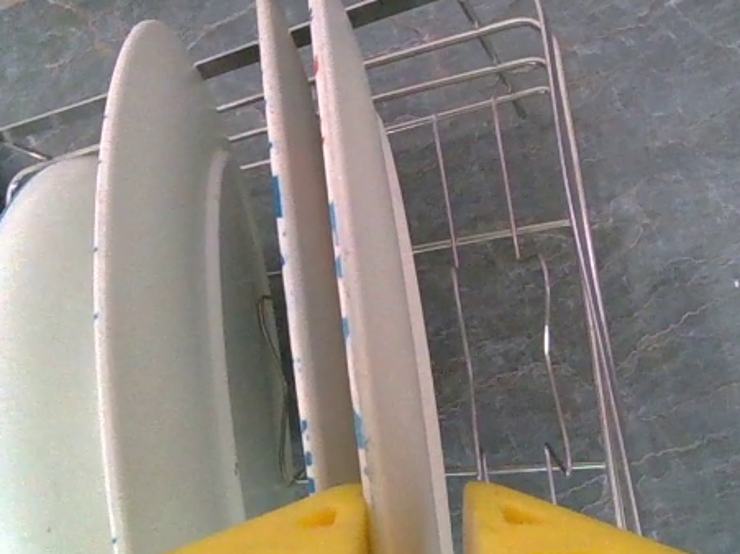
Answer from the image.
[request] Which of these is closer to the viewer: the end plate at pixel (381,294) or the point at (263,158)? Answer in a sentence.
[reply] Depth-wise, of the end plate at pixel (381,294) and the point at (263,158), the nearer is the end plate at pixel (381,294).
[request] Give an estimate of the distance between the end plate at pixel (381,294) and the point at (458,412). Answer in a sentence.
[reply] Taking depth into account, the end plate at pixel (381,294) and the point at (458,412) are 25 centimeters apart.
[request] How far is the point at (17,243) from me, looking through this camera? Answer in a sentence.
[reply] The camera is separated from the point at (17,243) by 20 centimeters.
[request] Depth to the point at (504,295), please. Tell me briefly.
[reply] The point at (504,295) sits 32 centimeters from the camera.
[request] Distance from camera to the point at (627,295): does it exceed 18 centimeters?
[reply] yes
